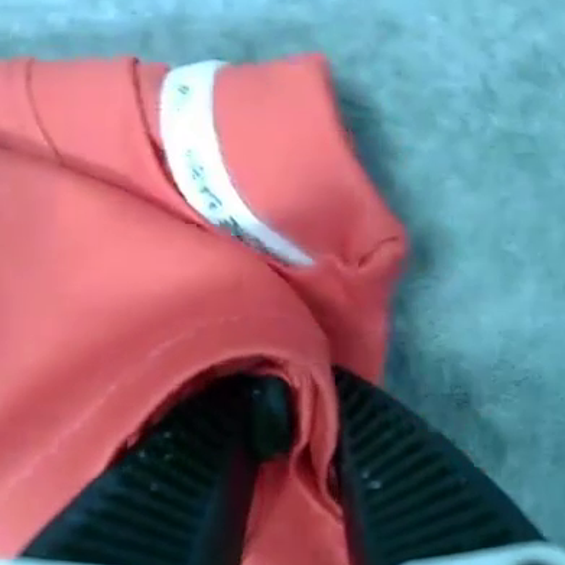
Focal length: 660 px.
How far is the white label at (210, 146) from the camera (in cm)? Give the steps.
Actual span ≈ 3.3 cm
Endpoints: (176, 68), (253, 243)
Span in the image = √((253 − 176)² + (243 − 68)²) = 191 px
Distance from the camera = focal length × actual span / span in the image = 660 × 3.3 / 191 = 11.4 cm
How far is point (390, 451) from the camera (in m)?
0.101
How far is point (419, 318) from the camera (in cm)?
15.6
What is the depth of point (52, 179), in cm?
11.9
